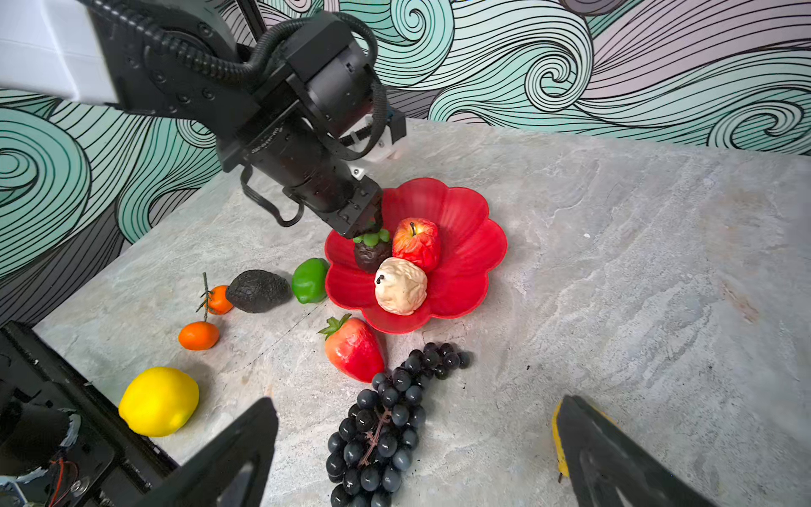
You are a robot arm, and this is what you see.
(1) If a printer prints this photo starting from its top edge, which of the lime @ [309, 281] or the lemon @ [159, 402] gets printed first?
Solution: The lime
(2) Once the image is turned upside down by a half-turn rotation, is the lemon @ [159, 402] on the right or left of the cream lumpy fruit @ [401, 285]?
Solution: Right
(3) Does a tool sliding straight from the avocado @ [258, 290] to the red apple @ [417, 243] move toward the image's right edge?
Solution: Yes
